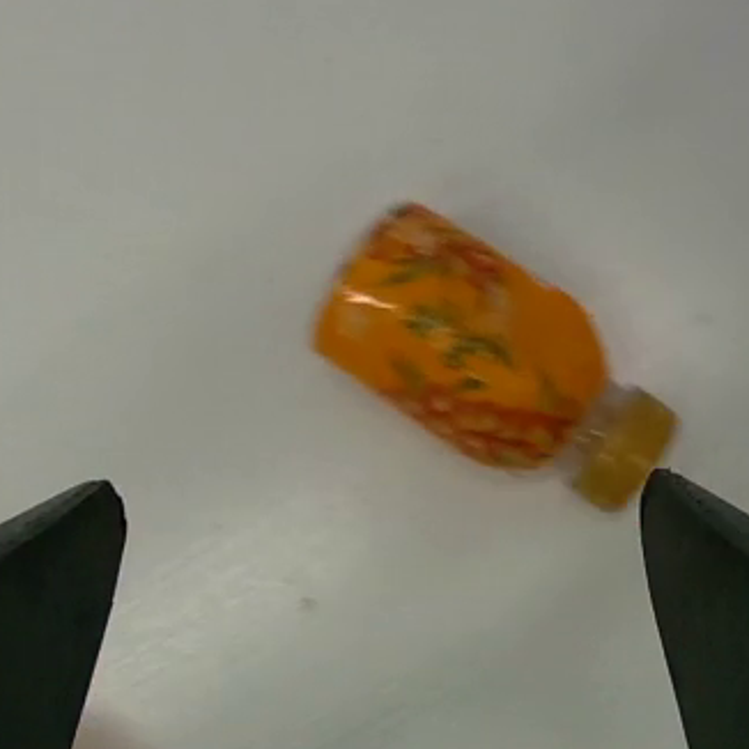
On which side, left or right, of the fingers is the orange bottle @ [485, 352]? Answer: right
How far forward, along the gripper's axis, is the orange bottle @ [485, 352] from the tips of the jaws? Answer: 10.1 centimeters along the approach axis.
